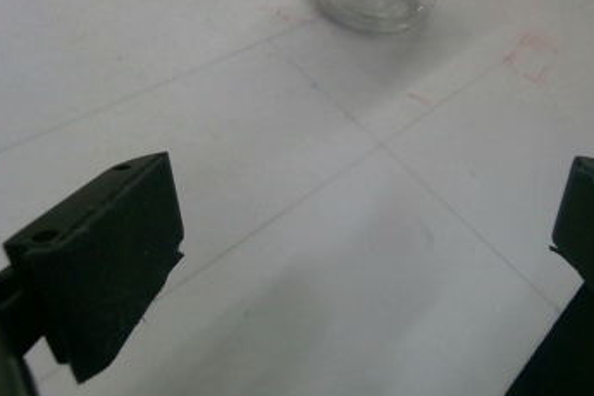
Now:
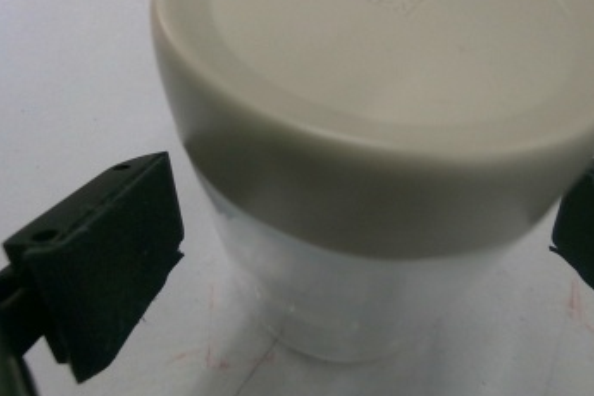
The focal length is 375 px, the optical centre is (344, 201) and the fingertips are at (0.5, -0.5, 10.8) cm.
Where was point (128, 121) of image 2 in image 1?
out of view
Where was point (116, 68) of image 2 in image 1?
out of view
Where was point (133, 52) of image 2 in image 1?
out of view
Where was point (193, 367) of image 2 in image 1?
[269, 14]
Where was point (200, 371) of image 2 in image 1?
[272, 16]
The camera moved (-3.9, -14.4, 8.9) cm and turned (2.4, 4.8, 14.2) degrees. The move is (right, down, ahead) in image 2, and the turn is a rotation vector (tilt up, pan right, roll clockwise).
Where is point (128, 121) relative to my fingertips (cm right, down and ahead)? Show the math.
Same point in image 1: out of view, so can't triangulate
Estimated depth ≈ 18.8 cm
Right of the camera = (x − centre x) × depth ÷ focal length = (128 − 344) × 18.8 ÷ 375 = -10.8 cm
Down from the camera = (y − centre y) × depth ÷ focal length = (121 − 201) × 18.8 ÷ 375 = -4.0 cm
From the fingertips = (right, down, depth) − fingertips = (-10.8, -4.0, 18.8) − (0.5, -0.5, 10.8) = (-11.3, -3.5, 8.0) cm
Is that point where the fingertips would close? no
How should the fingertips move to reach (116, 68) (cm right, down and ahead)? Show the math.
Same point in image 1: out of view, so can't triangulate
Estimated depth ≈ 21.0 cm
Right of the camera ≈ -12.9 cm
Down from the camera ≈ -7.6 cm
From the fingertips = (right, down, depth) − fingertips = (-12.9, -7.6, 21.0) − (0.5, -0.5, 10.8) = (-13.4, -7.1, 10.2) cm
Is that point where the fingertips would close? no
